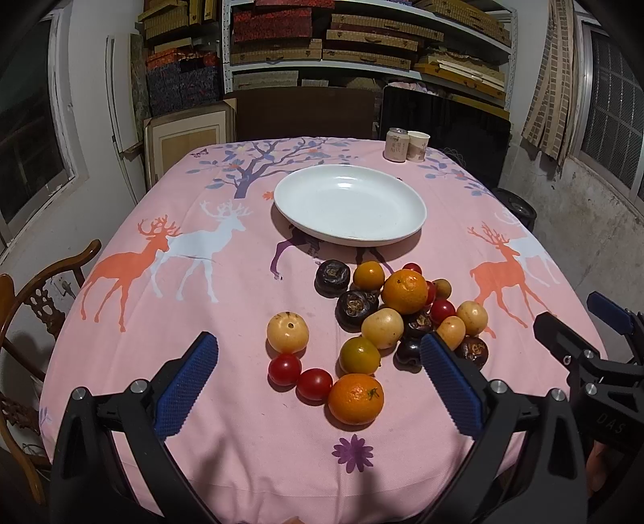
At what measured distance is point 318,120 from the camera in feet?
4.240

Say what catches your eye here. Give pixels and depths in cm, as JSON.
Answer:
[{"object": "empty white round plate", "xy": [350, 204], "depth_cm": 42.9}]

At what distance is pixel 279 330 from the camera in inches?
8.72

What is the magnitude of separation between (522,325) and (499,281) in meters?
0.084

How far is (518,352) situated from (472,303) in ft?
0.338

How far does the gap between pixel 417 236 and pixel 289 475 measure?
14.64 inches

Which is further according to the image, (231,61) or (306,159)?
(231,61)

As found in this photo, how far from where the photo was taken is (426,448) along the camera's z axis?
0.158 m

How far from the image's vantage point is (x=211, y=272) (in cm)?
30.4

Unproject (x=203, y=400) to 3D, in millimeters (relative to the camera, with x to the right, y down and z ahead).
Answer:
(-105, 123, 185)

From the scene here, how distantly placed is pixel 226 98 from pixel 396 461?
1.659 meters

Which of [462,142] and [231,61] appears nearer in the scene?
[231,61]

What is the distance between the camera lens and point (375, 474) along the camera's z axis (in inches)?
5.59

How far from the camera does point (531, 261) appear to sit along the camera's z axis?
0.342 metres

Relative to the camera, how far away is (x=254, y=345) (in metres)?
0.236

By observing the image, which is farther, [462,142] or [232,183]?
[462,142]

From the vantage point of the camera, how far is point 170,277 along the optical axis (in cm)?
29.3

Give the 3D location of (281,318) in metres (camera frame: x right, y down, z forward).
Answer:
(-0.035, 0.050, 0.229)
